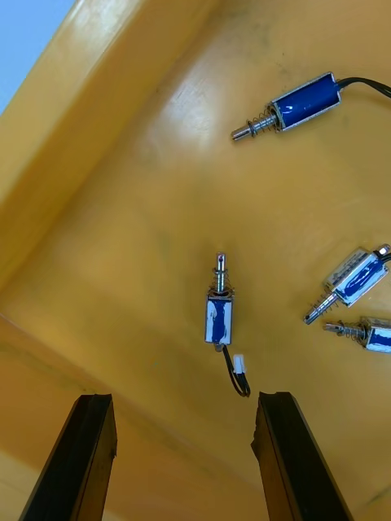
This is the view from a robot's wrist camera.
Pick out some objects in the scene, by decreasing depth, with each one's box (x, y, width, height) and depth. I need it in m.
- blue solenoid: [323, 317, 68, 37], 0.183 m
- blue solenoid: [204, 252, 31, 100], 0.177 m
- blue solenoid: [304, 244, 87, 80], 0.172 m
- blue solenoid: [231, 72, 160, 69], 0.147 m

